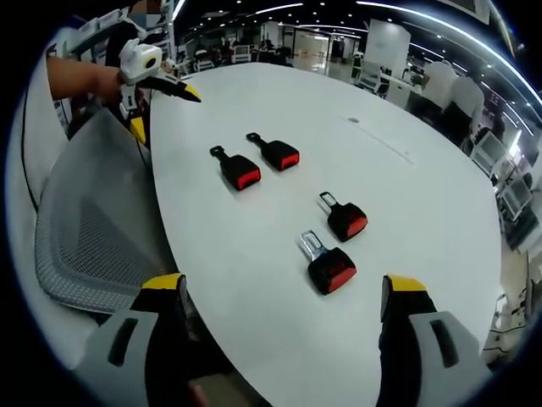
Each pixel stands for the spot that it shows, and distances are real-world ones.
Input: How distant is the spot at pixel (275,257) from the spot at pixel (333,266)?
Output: About 7.9 cm.
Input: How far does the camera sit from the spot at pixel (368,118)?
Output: 61.6 cm or so.
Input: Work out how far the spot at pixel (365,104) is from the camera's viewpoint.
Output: Around 72.0 cm.
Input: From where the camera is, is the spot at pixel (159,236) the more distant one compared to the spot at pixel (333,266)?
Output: yes
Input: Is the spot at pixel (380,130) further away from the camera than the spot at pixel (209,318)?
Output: yes
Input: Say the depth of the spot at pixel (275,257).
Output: I'd say 23.8 cm.
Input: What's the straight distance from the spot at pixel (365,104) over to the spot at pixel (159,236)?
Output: Best guess: 96.4 cm.
